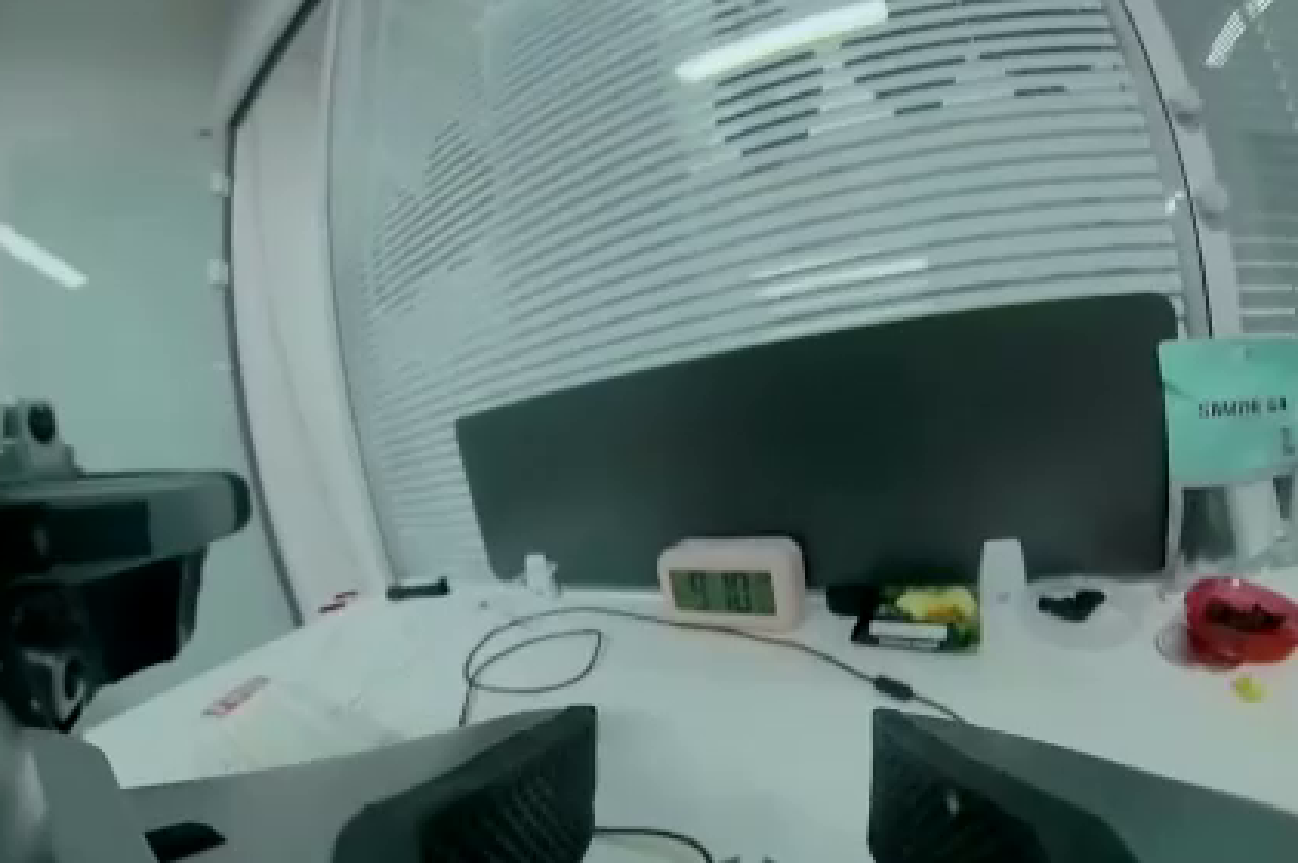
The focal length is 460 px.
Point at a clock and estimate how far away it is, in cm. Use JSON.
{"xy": [710, 577], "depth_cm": 42.6}
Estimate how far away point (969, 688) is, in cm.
28.2
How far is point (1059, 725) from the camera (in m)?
0.23
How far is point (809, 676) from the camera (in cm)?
33.9
